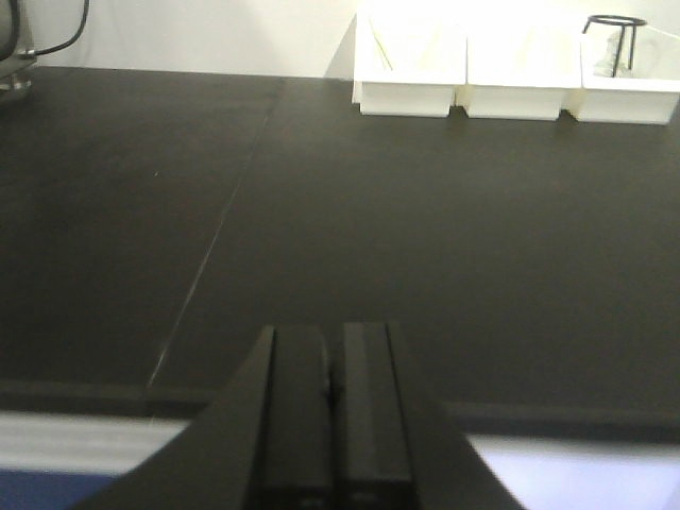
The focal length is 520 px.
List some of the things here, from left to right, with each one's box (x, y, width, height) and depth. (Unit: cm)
- white plastic bin: [353, 5, 113, 112], 80.5 cm
- white plastic bin: [456, 24, 125, 96], 92.4 cm
- white plastic bin: [567, 27, 113, 97], 74.4 cm

